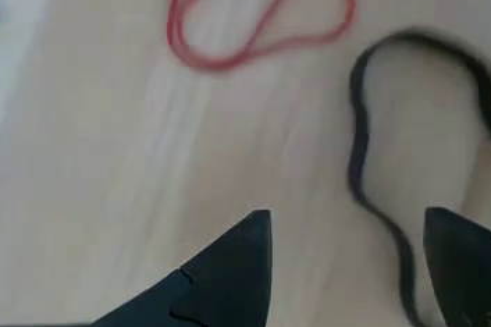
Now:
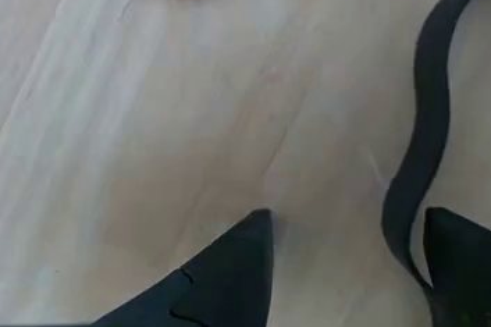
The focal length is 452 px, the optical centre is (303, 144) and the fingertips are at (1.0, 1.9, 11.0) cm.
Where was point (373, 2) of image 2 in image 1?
[325, 62]
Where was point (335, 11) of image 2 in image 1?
[305, 70]
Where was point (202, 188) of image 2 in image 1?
[240, 182]
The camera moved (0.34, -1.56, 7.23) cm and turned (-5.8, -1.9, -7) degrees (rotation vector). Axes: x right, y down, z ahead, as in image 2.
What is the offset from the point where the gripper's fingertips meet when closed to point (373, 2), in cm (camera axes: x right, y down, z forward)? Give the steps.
Same point in image 1: (325, 62)
Lens distortion: small
With the camera's turn undone = (325, 62) rotated by (5.8, 1.9, 7) degrees = (354, 18)
Shift in x = 354 − 373 = -19 px
Pixels from centre = 354 − 303 = 51 px
Depth = (focal length × move right − pixels from centre × move ahead) / shift = (452 × 0.34 − 51 × 7.23) / (-19) = (153.68 − 368.73) / (-19) = -215.05 / (-19) = 11.3 cm
Right of the camera = (x − centre x) × depth / focal length = (373 − 303) × 11.3 / 452 = 1.8 cm
Down from the camera = (y − centre y) × depth / focal length = (2 − 144) × 11.3 / 452 = -3.6 cm
From the fingertips = (right, down, depth) − fingertips = (1.8, -3.6, 11.3) − (1.0, 1.9, 11.0) = (0.8, -5.5, 0.3) cm
Is that point where the fingertips would close? no
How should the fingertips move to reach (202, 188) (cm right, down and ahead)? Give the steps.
Same point in image 1: (240, 182)
Lens distortion: small
With the camera's turn undone = (240, 182) rotated by (5.8, 1.9, 7) degrees = (254, 129)
Shift in y = 129 − 188 = -59 px
Pixels from centre = 129 − 144 = -15 px
Depth = (focal length × move down − pixels from centre × move ahead) / shift = (452 × (-1.56) − (-15) × 7.23) / (-59) = (-705.12 − (-108.45)) / (-59) = -596.67 / (-59) = 10.1 cm
Right of the camera = (x − centre x) × depth / focal length = (202 − 303) × 10.1 / 452 = -2.3 cm
Down from the camera = (y − centre y) × depth / focal length = (188 − 144) × 10.1 / 452 = 1.0 cm
From the fingertips = (right, down, depth) − fingertips = (-2.3, 1.0, 10.1) − (1.0, 1.9, 11.0) = (-3.3, -0.9, -0.9) cm
Is that point where the fingertips would close? maybe
